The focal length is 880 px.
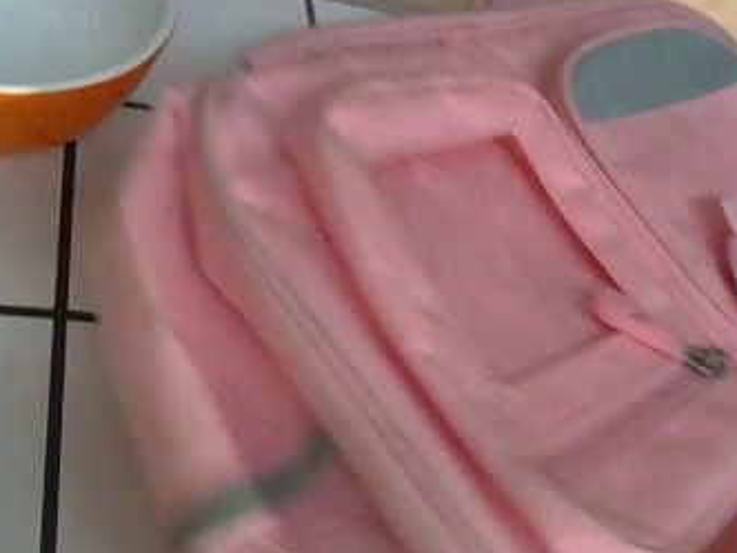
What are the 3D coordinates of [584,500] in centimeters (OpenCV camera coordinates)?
(5.2, 5.4, 20.5)

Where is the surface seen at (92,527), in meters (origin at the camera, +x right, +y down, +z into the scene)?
(-0.073, 0.066, 0.229)

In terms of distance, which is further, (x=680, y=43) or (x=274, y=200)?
(x=680, y=43)

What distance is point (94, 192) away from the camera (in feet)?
1.00

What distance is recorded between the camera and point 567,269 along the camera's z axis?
266 millimetres

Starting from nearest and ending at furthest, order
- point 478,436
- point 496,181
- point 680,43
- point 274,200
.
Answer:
point 478,436, point 274,200, point 496,181, point 680,43

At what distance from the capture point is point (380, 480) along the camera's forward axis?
0.642 ft

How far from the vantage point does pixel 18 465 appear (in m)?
0.23

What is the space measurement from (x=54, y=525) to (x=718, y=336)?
0.654 ft

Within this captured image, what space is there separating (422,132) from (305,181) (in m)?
0.05

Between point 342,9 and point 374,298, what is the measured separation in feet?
0.78

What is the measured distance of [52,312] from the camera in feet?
0.88

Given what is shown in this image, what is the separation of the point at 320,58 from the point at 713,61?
0.603ft

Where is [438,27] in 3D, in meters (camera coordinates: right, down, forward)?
(0.025, -0.087, 0.318)

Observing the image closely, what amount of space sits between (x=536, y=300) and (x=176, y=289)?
0.332 feet

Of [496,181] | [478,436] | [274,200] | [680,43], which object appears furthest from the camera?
[680,43]

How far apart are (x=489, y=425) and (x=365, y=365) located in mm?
33

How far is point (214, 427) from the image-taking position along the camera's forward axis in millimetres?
203

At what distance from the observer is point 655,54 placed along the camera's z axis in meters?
0.35

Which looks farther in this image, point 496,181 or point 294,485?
point 496,181

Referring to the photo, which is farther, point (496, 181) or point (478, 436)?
point (496, 181)

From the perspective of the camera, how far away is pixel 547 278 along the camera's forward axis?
0.856 ft

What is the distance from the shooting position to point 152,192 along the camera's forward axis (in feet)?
0.77
